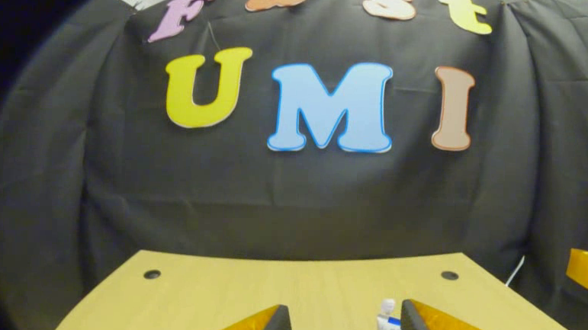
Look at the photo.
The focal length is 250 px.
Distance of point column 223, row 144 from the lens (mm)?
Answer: 630 millimetres
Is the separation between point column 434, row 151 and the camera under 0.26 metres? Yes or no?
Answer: No
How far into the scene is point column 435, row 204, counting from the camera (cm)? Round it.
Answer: 58 centimetres
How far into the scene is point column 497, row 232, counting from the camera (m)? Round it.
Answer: 0.47 metres
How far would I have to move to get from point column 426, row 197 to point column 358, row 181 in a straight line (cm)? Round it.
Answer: 20 centimetres
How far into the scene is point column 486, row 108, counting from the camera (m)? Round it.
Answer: 0.48 metres
